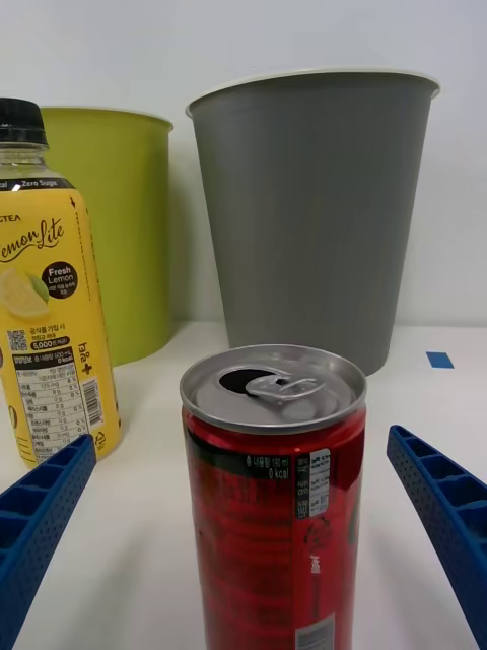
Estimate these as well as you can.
Operator: Point to the gray bin, then give the depth in m.
Robot: x=308, y=213, 0.286 metres
Operator: Which object has the greater depth, the surface at x=298, y=95 or the red can at pixel x=273, y=489? Answer in a sentence.
Robot: The surface at x=298, y=95 lies farther out.
Operator: Give a pixel on the light green bin, and its distance along the optical axis in m.
Robot: x=117, y=223, 0.352 metres
Operator: How far off is the yellow-labelled bottle from whoever took this picture? Tell me briefly.
Robot: About 0.212 metres from the camera.
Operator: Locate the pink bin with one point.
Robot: I don't see a pink bin.
